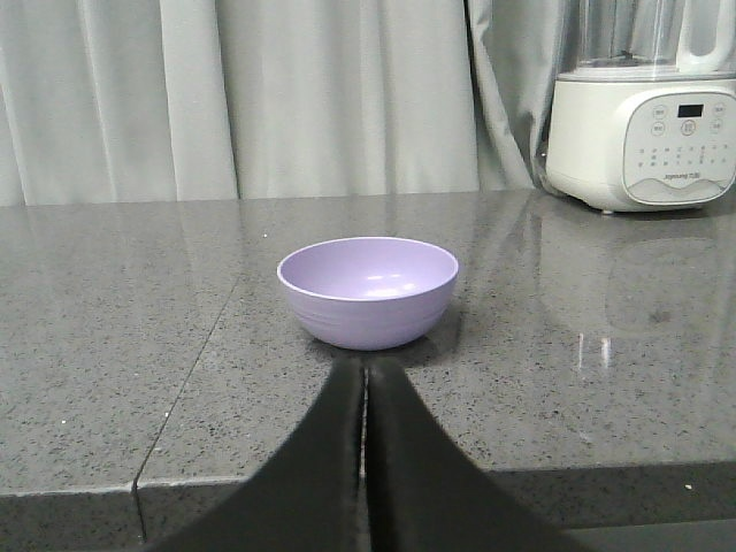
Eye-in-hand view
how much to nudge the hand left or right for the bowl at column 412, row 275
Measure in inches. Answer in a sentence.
The left-right offset of the bowl at column 412, row 275 with respect to the end effector is 1.6 in right.
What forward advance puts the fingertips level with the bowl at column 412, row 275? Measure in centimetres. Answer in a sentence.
For the fingertips to be even with the bowl at column 412, row 275, the arm must advance 33.0 cm.
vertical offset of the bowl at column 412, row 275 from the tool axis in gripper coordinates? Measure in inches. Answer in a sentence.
In the end effector's frame, the vertical correction needed to align with the bowl at column 412, row 275 is 4.4 in down.
